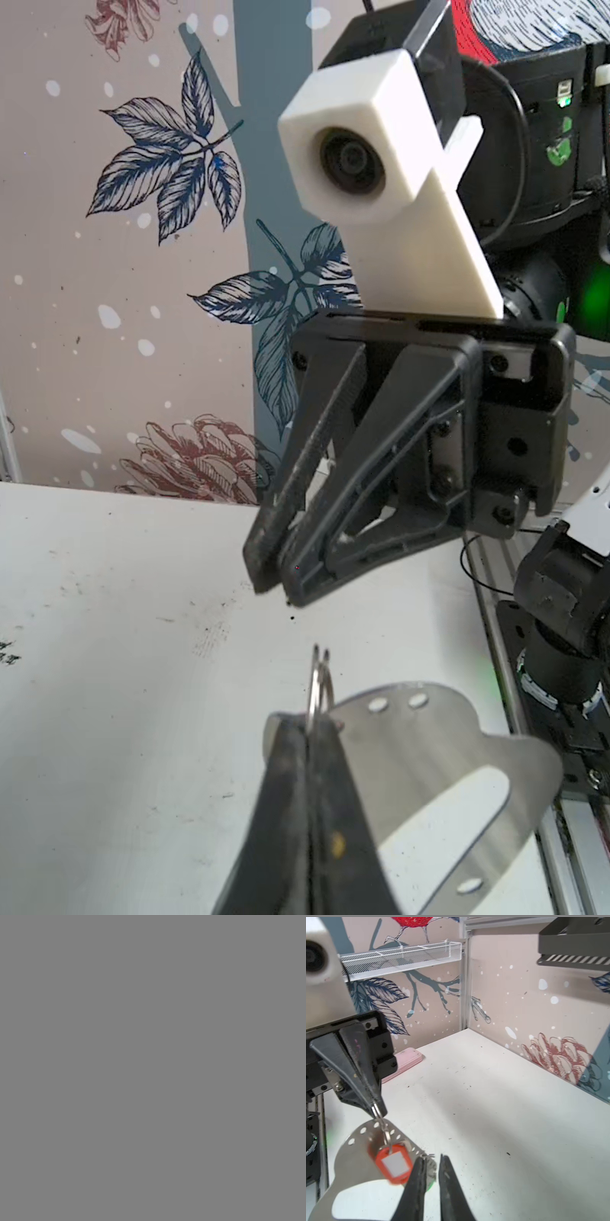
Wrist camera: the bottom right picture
Need depth of the red-orange tag at <392, 1164> from the camera.
122 millimetres
Which one is farther, camera-wise: the spot at <465, 1157> or the spot at <431, 995>?
the spot at <431, 995>
closer to camera: the spot at <559, 1023> or the spot at <552, 1123>?
the spot at <552, 1123>
The red-orange tag at <392, 1164> is how far from the spot at <465, 1157>?
321 millimetres
What's the range from the camera to the spot at <533, 975>?
615 millimetres
